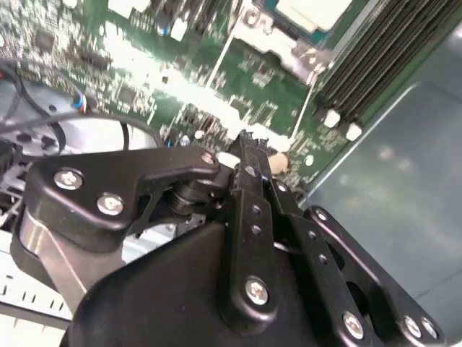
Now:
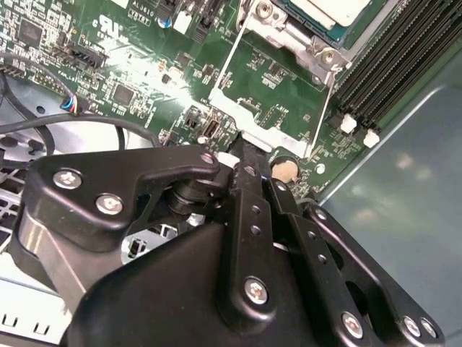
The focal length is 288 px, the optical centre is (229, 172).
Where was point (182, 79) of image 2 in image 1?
[180, 79]
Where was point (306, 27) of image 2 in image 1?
[291, 31]
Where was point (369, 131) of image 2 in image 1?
[352, 124]
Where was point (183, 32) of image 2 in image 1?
[180, 38]
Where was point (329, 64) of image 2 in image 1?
[312, 65]
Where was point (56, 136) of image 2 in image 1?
[67, 133]
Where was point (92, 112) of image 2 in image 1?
[99, 110]
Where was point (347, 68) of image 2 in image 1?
[330, 68]
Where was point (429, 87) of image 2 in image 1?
[406, 84]
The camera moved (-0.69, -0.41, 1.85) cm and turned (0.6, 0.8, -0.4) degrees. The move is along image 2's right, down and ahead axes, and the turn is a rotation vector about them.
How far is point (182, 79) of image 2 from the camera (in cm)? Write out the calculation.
Same point in image 1: (180, 79)
Lens distortion: small
Without the rotation = (180, 79) rotated by (-0.6, -0.8, 0.4) degrees = (177, 82)
Parallax in x = 177 - 182 = -5 px, too small to triangulate
Estimated depth: about 17.8 cm
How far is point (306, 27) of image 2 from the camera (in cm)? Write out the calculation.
Same point in image 1: (291, 31)
Lens distortion: small
Without the rotation = (291, 31) rotated by (-0.6, -0.8, 0.4) degrees = (287, 36)
Parallax in x = 287 - 306 = -19 px
Pixels from centre = 287 - 229 = 58 px
Depth = (focal length * move right - pixels from centre * move ahead) / parallax = (288 * (-0.69) - 58 * 1.85) / (-19) = (-198.72 - 107.3) / (-19) = -306.02 / (-19) = 16.1 cm
